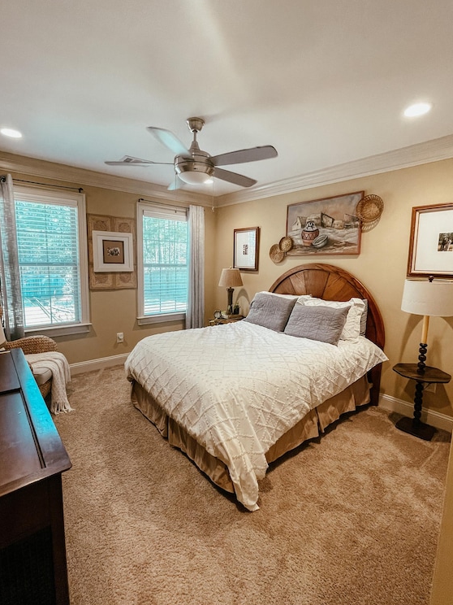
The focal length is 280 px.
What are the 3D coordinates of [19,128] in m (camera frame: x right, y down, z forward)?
(-1.84, -1.54, 2.42)

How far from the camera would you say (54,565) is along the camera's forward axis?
102 centimetres

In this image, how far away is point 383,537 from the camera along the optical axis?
5.31ft

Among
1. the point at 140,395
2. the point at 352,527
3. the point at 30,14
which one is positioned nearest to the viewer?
the point at 30,14

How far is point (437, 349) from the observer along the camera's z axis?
2.73m

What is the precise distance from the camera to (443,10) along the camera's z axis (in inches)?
50.0

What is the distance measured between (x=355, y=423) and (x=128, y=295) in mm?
3289

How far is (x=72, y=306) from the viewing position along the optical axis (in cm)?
368

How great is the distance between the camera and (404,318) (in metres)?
2.93

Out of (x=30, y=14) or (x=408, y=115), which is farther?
(x=408, y=115)

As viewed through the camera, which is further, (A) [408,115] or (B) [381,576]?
(A) [408,115]

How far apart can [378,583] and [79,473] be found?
190 cm

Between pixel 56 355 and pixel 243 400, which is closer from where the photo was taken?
pixel 243 400

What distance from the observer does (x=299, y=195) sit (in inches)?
147

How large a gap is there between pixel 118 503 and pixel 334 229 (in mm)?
3331

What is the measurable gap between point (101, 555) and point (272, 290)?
328cm

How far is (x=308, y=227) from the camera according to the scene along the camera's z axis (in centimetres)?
362

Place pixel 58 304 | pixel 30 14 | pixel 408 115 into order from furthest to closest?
pixel 58 304, pixel 408 115, pixel 30 14

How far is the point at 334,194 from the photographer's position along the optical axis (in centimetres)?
337

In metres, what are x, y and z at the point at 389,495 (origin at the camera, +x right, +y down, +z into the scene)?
(1.08, 1.28, 1.91)

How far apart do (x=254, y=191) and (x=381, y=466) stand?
3.63m

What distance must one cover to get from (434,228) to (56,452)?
3.30m

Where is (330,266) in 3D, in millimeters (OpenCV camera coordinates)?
(1261, -445, 3439)
